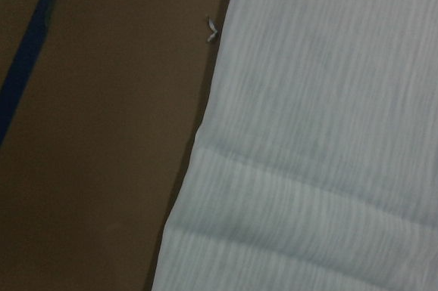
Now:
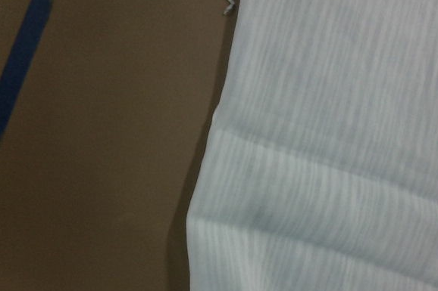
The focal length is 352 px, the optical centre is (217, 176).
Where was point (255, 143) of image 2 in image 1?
[234, 160]
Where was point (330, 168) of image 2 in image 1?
[302, 185]
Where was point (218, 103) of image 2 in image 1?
[201, 123]
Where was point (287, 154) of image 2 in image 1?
[264, 171]
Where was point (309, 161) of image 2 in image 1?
[284, 178]
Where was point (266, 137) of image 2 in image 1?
[244, 155]
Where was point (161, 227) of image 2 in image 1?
[145, 237]
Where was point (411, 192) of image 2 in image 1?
[376, 207]
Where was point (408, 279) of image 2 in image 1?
[373, 287]
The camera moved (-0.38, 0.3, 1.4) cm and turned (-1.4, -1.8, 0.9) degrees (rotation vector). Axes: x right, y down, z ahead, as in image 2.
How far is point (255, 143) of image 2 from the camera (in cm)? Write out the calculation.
Match in image 1: (234, 160)
Lens distortion: small
Without the rotation = (234, 160) rotated by (1.4, 1.8, -0.9) degrees = (245, 151)
Shift in x = 245 − 255 = -10 px
Pixels from centre = 245 − 217 = 28 px
Depth = (focal length × move right − pixels from centre × move ahead) ÷ shift = (352 × (-0.38) − 28 × 1.4) ÷ (-10) = (-133.76 − 39.2) ÷ (-10) = -172.96 ÷ (-10) = 17.3 cm
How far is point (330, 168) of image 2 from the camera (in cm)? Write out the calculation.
Match in image 1: (302, 185)
Lens distortion: small
Without the rotation = (302, 185) rotated by (1.4, 1.8, -0.9) degrees = (314, 175)
Shift in x = 314 − 330 = -16 px
Pixels from centre = 314 − 217 = 97 px
Depth = (focal length × move right − pixels from centre × move ahead) ÷ shift = (352 × (-0.38) − 97 × 1.4) ÷ (-16) = (-133.76 − 135.8) ÷ (-16) = -269.56 ÷ (-16) = 16.8 cm
